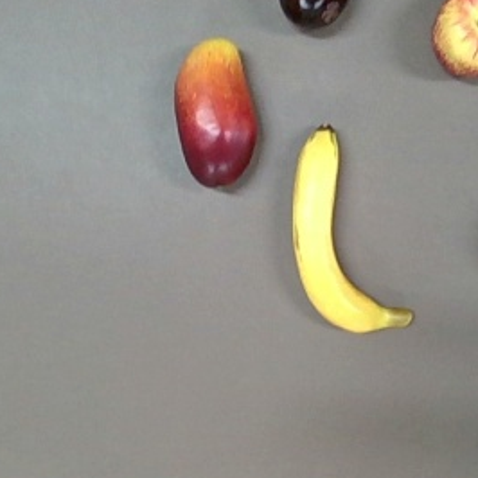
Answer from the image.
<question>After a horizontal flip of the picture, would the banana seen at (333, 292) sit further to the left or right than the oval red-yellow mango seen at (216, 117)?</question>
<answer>left</answer>
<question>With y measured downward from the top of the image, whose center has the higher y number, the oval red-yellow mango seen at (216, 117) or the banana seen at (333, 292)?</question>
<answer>the banana</answer>
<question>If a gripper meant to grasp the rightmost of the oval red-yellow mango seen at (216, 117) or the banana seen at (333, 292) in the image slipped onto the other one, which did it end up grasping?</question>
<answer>the oval red-yellow mango</answer>
